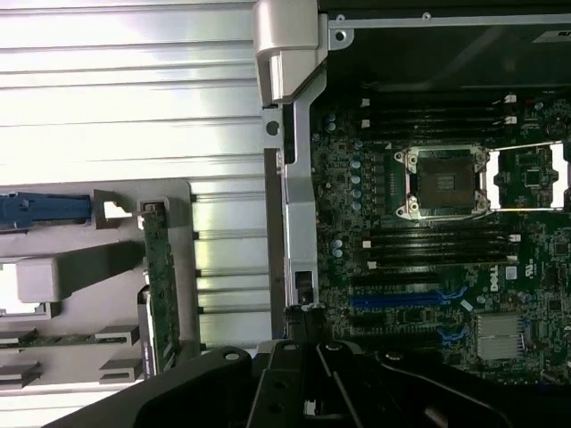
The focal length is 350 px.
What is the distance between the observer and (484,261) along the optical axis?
1.138 feet

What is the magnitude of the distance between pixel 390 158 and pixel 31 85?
0.381m

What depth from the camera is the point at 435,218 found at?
0.354m

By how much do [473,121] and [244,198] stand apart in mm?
245

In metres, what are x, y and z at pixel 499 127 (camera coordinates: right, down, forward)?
(0.215, -0.091, 0.349)

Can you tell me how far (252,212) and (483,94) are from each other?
0.263 meters

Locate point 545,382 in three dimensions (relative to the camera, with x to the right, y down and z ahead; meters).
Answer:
(0.272, 0.171, 0.363)

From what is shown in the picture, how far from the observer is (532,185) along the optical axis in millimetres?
355

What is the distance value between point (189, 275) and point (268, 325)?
0.323 feet

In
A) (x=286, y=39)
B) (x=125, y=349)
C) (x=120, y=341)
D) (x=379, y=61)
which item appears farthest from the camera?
(x=125, y=349)

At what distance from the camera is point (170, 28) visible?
36.2 centimetres

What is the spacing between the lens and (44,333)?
1.193 feet

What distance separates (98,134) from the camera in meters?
0.366

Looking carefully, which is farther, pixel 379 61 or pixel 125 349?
pixel 125 349

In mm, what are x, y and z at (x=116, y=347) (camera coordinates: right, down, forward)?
(-176, 135, 365)

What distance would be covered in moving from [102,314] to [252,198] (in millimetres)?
199

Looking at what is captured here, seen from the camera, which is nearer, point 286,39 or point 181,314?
point 286,39

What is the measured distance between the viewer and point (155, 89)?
14.36 inches

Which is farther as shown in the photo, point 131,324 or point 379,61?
point 131,324

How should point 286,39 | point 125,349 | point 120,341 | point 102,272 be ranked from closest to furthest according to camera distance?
point 286,39 → point 102,272 → point 120,341 → point 125,349

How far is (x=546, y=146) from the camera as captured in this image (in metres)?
0.351

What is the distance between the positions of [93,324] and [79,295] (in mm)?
33

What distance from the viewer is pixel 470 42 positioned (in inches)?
9.27
